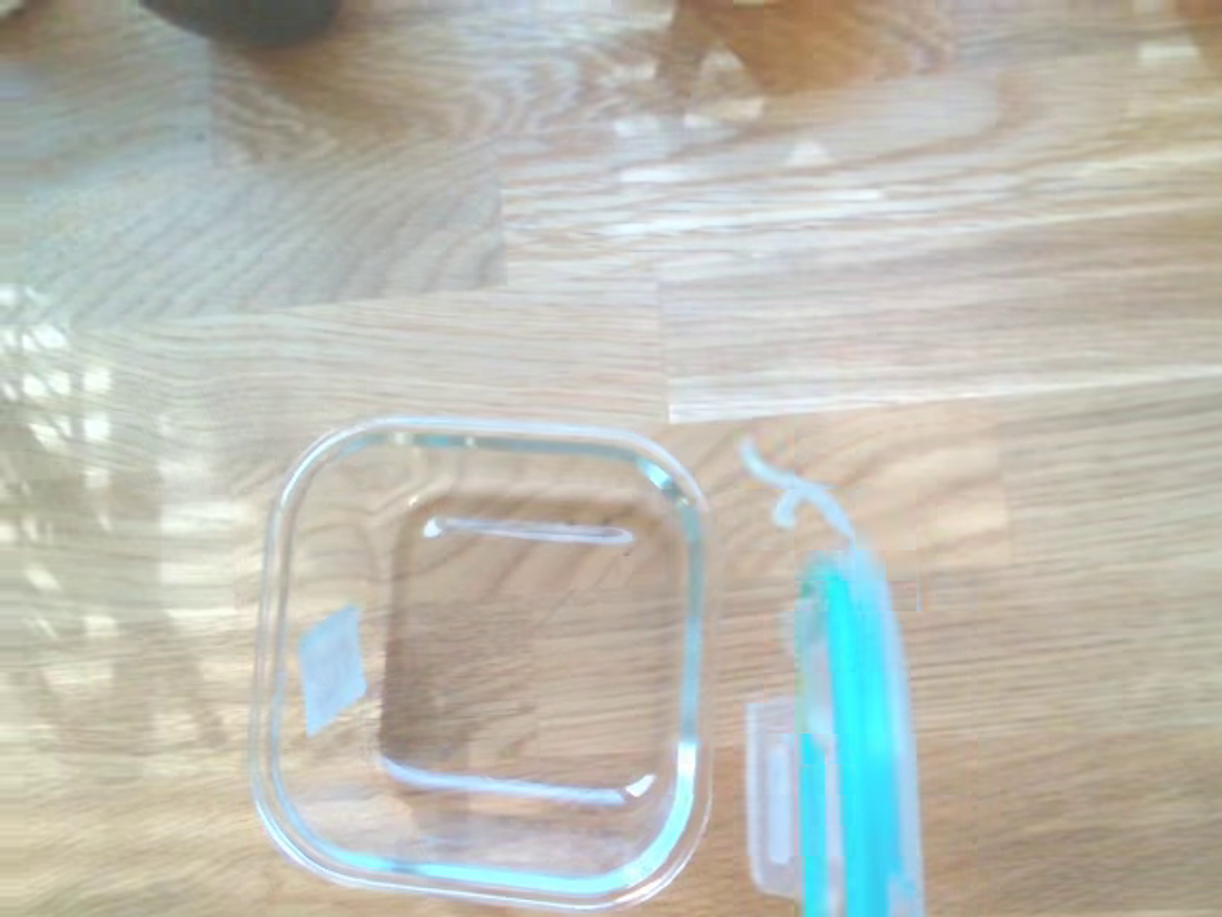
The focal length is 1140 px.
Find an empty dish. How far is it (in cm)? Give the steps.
Location: (482, 660)
Edge pixels: (258, 644), (701, 678)
Span in the image = √((701 - 258)² + (678 - 644)²) = 444 px
Physical span ≈ 14.7 cm
Depth = focal length × physical span / span in the image = 1140 × 14.7 / 444 = 37.7 cm
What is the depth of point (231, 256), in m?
0.394
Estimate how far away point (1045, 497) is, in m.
0.345
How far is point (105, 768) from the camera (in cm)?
38.5
